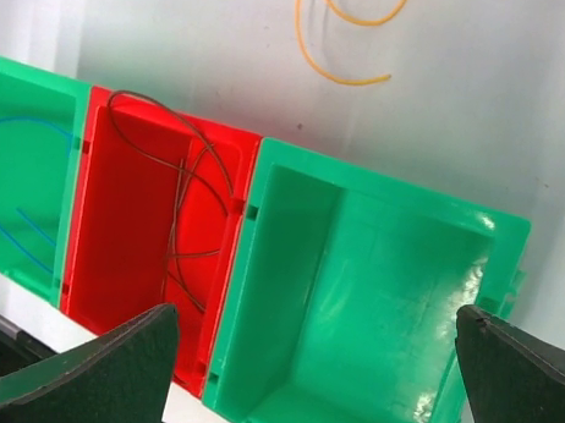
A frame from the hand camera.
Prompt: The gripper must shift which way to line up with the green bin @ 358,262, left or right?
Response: right

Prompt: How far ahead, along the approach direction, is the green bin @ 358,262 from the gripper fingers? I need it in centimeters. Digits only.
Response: 9.6

